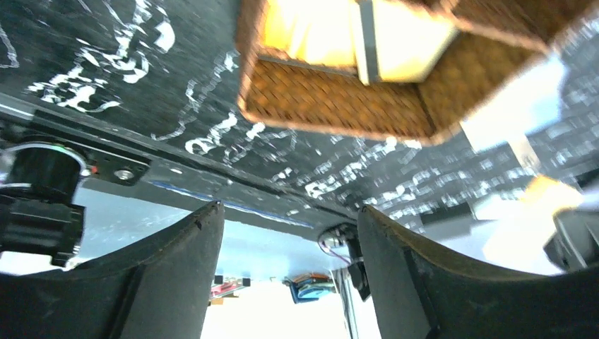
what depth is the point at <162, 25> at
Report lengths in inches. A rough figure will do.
It's roughly 9 inches from the lens.
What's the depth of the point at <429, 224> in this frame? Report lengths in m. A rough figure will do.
Roughly 0.66 metres.
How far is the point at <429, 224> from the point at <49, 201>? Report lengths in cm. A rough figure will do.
Around 65 centimetres.
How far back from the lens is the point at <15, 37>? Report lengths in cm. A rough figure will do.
It's about 23 centimetres away.
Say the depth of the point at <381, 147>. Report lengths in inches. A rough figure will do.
Depth: 17 inches.
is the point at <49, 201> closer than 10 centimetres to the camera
no
